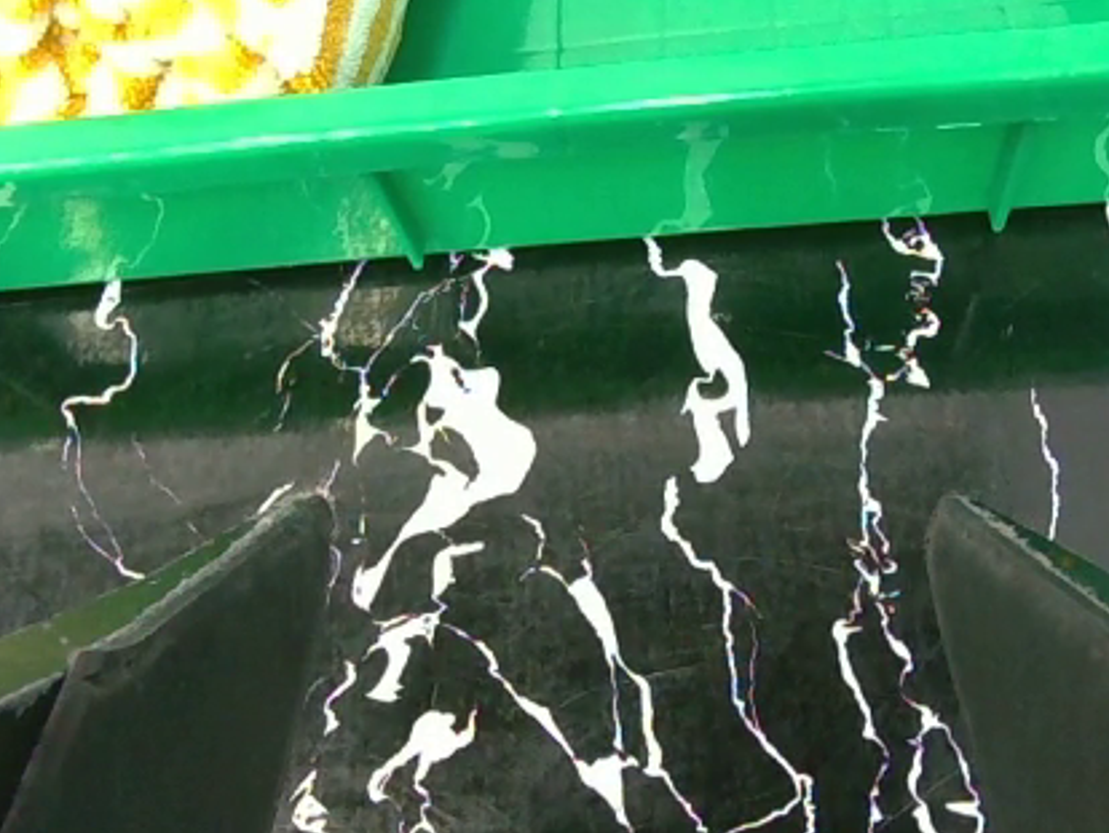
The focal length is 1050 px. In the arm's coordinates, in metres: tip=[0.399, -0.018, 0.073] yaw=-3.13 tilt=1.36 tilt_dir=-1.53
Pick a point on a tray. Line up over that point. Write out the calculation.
Tray: pixel (842, 84)
Spot straight below the gripper: (666, 633)
Gap right in the picture ≈ 0.037 m
Gap up in the picture ≈ 0.075 m
Picture right, in the arm's axes = (cos(yaw), sin(yaw)) = (cos(-3.13), sin(-3.13)) = (-1.000, -0.012)
Picture up, in the arm's axes = (-sin(yaw), cos(yaw)) = (0.012, -1.000)
Move = gap right × picture right + gap up × picture up = 0.037 × (-1.000, -0.012) + 0.075 × (0.012, -1.000) = (-0.036, -0.075) m
Goal = tip + move = (0.399, -0.018) + (-0.036, -0.075) = (0.363, -0.093) m
Length of the move = √((-0.036)² + (-0.075)²) = 0.083 m
Already lined up (within 0.02 m)? 0.083 ≥ 0.02, so no
